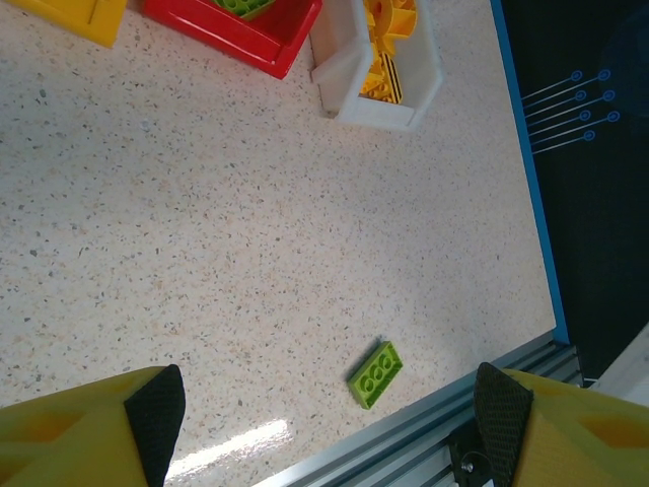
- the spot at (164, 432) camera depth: 3.3 inches.
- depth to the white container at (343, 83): 14.7 inches.
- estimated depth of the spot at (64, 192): 10.0 inches.
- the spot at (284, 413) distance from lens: 12.9 inches.
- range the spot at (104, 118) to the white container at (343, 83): 8.2 inches.
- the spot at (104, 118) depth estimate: 10.9 inches.
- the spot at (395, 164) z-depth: 18.7 inches.
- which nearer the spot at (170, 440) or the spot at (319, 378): The spot at (170, 440).
